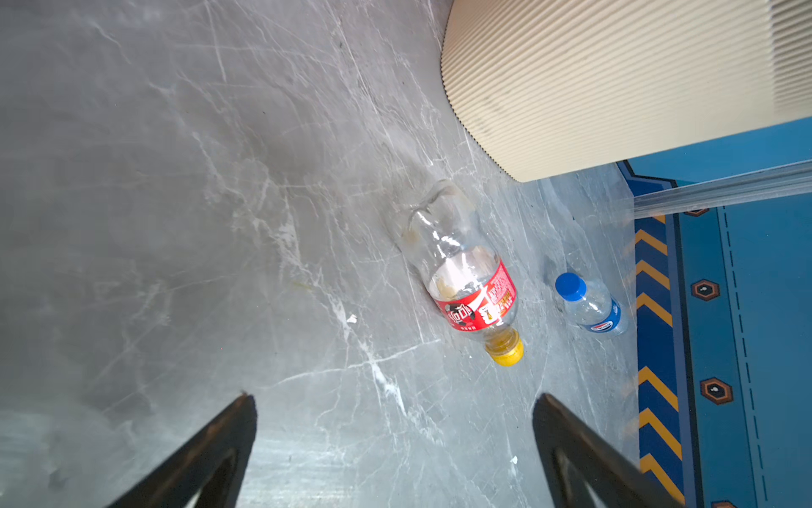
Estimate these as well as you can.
Would `dist(the blue-labelled bottle located at x=593, y=311) < dist(the yellow cap located at x=508, y=358)` evaluate to true, with dist measured from the camera?
a) no
b) yes
a)
To get the blue-labelled bottle located at x=593, y=311 out of the picture by the longest sideways route, do I slide it left or right?
a) right
b) left
b)
Suppose two copies of the blue-labelled bottle located at x=593, y=311 slid sideways at the same speed in opposite directions. Which way, left or right, is the one that exits the photo first going?
a) right
b) left
a)
